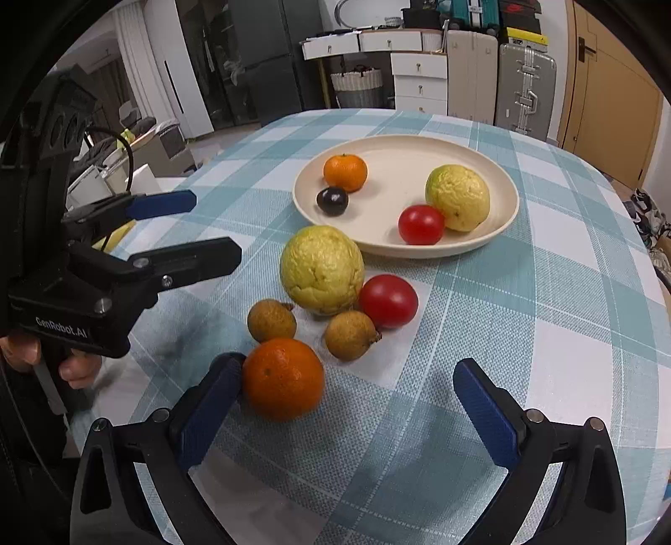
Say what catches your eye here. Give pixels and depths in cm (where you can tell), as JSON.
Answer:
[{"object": "orange", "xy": [283, 377], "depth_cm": 11.0}, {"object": "plate", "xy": [510, 210]}]

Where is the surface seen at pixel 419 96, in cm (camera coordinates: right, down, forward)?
(49.7, -134.1, 136.0)

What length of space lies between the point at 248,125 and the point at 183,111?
1245 millimetres

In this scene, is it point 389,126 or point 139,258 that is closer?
point 139,258

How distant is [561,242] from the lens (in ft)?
0.59

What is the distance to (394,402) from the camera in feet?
0.42

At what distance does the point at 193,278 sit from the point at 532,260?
0.23 m

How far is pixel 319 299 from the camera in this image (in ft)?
0.45

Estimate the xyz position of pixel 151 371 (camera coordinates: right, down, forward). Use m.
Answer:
(-0.156, 0.065, 0.153)

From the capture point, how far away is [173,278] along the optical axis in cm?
8.5

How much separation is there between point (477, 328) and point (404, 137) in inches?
9.84

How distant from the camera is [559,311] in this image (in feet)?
0.46

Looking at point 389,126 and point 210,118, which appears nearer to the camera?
point 389,126

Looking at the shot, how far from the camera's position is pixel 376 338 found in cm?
13.6

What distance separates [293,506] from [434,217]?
0.20 m

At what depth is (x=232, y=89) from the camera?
6.043ft

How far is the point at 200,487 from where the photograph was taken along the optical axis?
101mm
